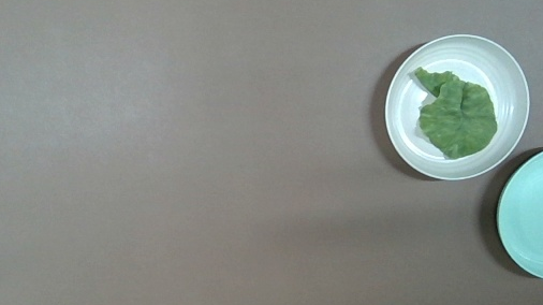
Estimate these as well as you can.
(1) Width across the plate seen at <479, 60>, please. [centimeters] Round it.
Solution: About 20 centimeters.
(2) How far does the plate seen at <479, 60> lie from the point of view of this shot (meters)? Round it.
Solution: About 0.57 meters.
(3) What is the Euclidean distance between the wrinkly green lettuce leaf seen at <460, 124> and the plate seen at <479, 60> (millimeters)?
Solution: About 89 millimeters.
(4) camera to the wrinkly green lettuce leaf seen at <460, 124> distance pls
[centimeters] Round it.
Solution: About 58 centimeters.
